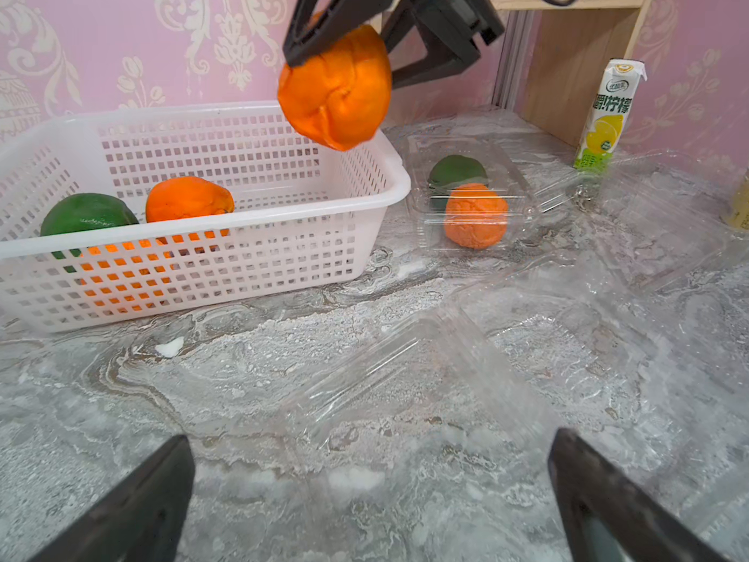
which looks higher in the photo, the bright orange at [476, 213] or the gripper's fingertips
the bright orange at [476, 213]
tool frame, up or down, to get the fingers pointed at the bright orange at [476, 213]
down
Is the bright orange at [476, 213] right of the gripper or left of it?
right
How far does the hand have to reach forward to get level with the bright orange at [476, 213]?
27.7 centimeters
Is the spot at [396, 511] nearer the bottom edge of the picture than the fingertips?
yes
